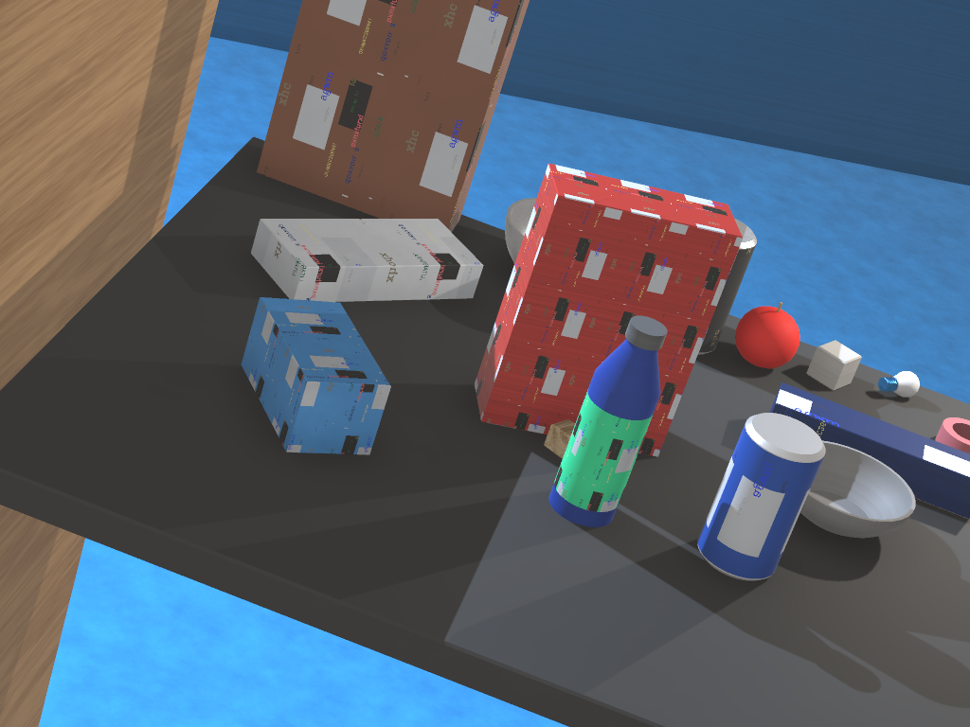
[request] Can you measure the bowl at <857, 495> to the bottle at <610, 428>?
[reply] 31 cm
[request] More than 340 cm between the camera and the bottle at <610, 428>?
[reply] no
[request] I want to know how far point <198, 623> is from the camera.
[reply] 307 cm
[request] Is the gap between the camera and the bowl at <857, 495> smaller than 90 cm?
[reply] no
